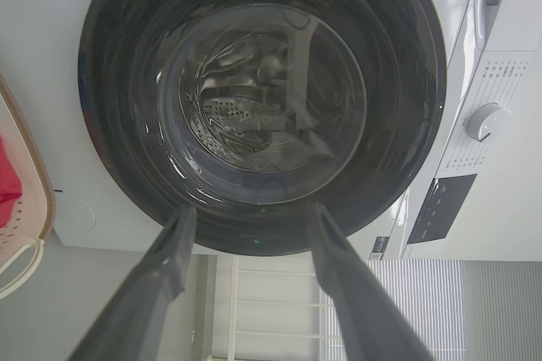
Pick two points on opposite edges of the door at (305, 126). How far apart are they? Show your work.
True span: about 49.7 cm
Edges: (87, 126), (439, 126)
Span in the image = 439 - 87 = 352 px
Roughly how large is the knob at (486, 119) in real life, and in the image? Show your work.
True span: about 5.6 cm
Edges: (474, 138), (498, 104)
Span in the image = sqrt((498 - 474)^2 + (138 - 104)^2) = 42 px
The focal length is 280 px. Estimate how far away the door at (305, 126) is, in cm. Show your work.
Distance from the camera = focal length * true span / span in the image = 280 * 49.7 / 352 = 39.5 cm
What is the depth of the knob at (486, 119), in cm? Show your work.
Distance from the camera = focal length * true span / span in the image = 280 * 5.6 / 42 = 37.3 cm
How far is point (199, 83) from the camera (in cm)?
43.0
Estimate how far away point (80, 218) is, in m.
0.570
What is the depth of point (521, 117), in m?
0.429
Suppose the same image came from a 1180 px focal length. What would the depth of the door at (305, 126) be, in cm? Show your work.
Distance from the camera = focal length * true span / span in the image = 1180 * 49.7 / 352 = 166.6 cm
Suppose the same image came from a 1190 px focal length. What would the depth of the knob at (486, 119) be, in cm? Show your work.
Distance from the camera = focal length * true span / span in the image = 1190 * 5.6 / 42 = 158.7 cm
